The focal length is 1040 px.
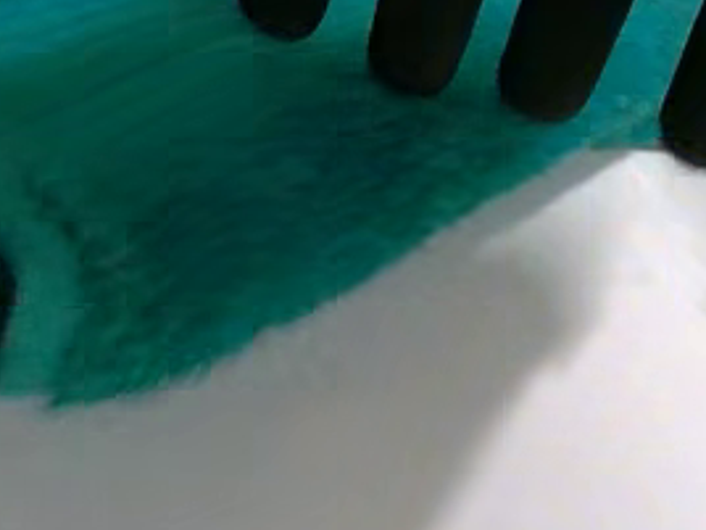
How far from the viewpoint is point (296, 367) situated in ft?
0.52

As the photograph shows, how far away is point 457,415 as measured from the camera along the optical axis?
166mm

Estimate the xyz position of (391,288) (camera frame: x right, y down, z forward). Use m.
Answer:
(0.006, 0.004, 0.178)

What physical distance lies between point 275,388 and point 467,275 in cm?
5.1

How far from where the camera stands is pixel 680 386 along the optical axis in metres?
0.20

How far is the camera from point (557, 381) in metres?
0.18

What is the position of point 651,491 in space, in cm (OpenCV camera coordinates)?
(5.0, 3.8, 17.5)

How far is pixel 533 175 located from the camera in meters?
0.22

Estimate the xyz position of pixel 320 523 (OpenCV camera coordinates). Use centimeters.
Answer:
(-0.5, 3.5, 14.3)

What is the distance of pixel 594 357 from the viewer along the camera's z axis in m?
0.19

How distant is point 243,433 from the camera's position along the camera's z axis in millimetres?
147

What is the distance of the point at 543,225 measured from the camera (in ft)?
0.70

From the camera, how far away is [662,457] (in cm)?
18.3

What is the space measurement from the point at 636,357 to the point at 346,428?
70 mm

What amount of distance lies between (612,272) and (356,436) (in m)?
0.08
